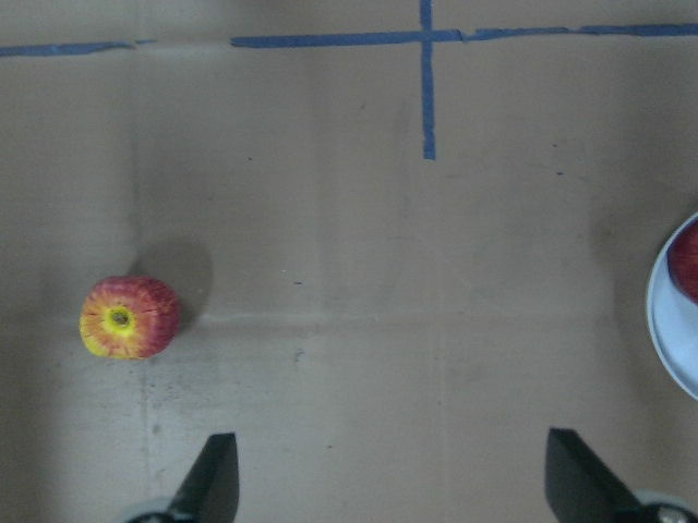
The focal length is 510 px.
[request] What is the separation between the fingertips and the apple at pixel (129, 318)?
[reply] Estimated at 27.8 centimeters.
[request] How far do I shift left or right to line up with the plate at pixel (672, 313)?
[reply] 24.7 centimeters right, approximately.
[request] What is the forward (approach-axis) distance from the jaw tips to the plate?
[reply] Approximately 25.2 centimeters.
